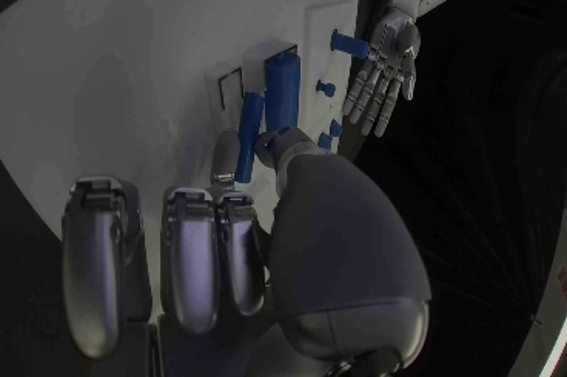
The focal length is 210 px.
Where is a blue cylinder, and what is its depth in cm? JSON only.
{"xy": [282, 71], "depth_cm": 13.0}
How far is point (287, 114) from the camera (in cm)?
14.7
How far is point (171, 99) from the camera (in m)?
0.11
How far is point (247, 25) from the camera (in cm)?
12.7
